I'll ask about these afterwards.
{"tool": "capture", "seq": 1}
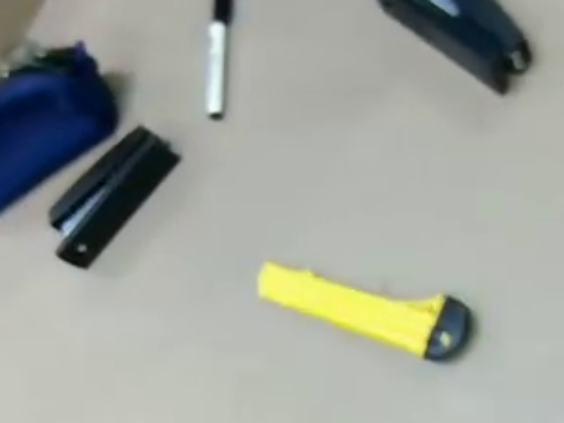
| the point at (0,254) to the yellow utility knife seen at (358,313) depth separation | 21.5 cm. |
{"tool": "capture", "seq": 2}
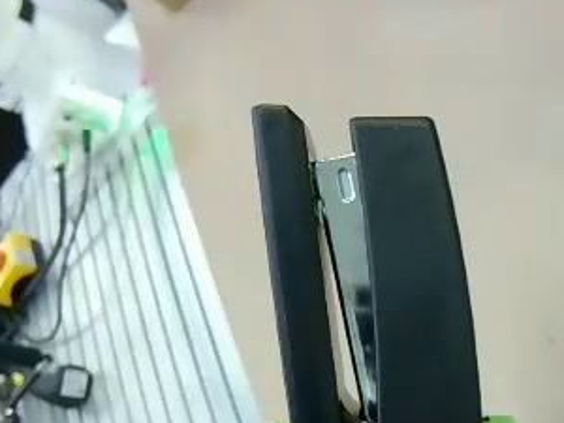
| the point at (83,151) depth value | 90.8 cm. |
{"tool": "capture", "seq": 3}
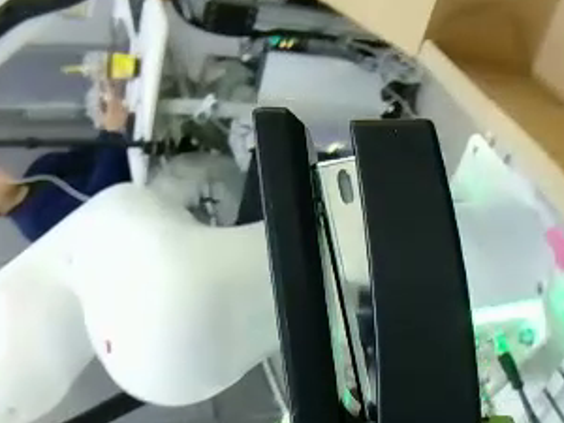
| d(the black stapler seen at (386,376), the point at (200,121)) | 214.0 cm. |
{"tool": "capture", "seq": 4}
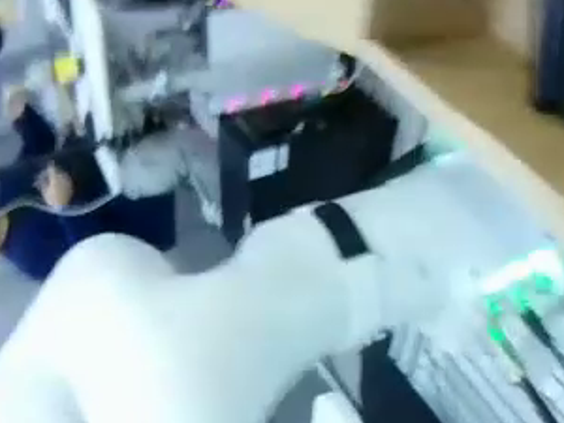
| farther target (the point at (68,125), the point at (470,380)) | The point at (68,125). |
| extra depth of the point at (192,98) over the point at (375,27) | 188.1 cm. |
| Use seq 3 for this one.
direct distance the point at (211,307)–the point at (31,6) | 29.8 cm. |
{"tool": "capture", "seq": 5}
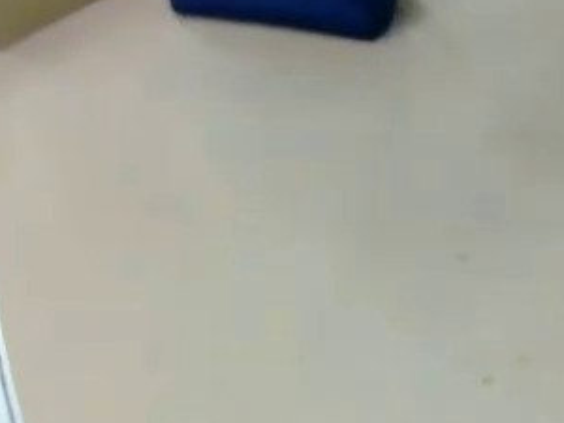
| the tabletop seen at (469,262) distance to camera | 40.5 cm. |
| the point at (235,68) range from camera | 55.7 cm. |
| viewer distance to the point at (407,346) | 38.2 cm. |
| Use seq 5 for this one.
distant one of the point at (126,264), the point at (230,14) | The point at (230,14). |
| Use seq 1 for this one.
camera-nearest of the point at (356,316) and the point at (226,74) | The point at (356,316). |
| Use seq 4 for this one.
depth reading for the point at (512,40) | 34.4 cm. |
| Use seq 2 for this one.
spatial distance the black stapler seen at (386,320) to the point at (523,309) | 21.8 cm. |
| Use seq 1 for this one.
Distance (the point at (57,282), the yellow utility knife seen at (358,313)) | 28.3 cm. |
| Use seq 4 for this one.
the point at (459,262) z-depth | 50.9 cm. |
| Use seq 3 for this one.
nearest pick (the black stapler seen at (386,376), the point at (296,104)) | The black stapler seen at (386,376). |
